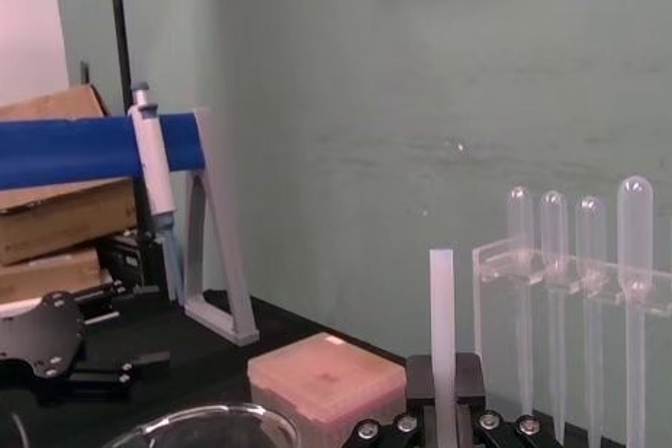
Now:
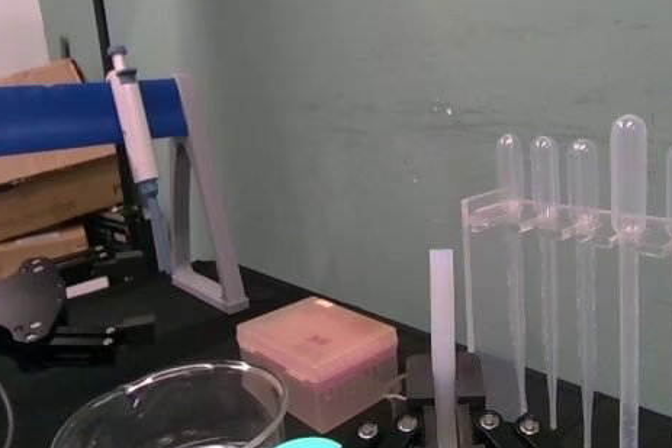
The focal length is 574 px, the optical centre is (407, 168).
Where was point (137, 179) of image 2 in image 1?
[154, 211]
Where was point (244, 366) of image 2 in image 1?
[259, 409]
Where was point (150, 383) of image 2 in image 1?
[166, 424]
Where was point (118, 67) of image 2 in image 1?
[140, 102]
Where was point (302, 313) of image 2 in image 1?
[313, 350]
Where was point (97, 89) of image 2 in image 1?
[119, 123]
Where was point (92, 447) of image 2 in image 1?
out of view
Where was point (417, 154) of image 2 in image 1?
[428, 188]
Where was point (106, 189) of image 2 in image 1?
[120, 212]
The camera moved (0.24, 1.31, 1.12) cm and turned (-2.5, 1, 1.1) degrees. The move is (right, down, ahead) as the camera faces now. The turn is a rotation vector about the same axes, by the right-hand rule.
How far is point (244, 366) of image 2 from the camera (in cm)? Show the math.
In image 1: (259, 409)
Lens distortion: small
Without the rotation = (259, 409) rotated by (2.5, -1, -1.1) degrees = (255, 384)
Disparity in y = 384 − 366 = 18 px
Pixels from centre = 384 − 168 = 216 px
Depth = (focal length × move down − pixels from centre × move ahead) / disparity = (574 × 1.31 − 216 × 1.12) / 18 = (751.94 − 241.92) / 18 = 510.02 / 18 = 28.3 cm
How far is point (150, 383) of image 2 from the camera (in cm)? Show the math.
In image 1: (166, 424)
Lens distortion: small
Without the rotation = (166, 424) rotated by (2.5, -1, -1.1) degrees = (163, 401)
Disparity in y = 401 − 383 = 18 px
Pixels from centre = 401 − 168 = 233 px
Depth = (focal length × move down − pixels from centre × move ahead) / disparity = (574 × 1.31 − 233 × 1.12) / 18 = (751.94 − 260.96) / 18 = 490.98 / 18 = 27.3 cm
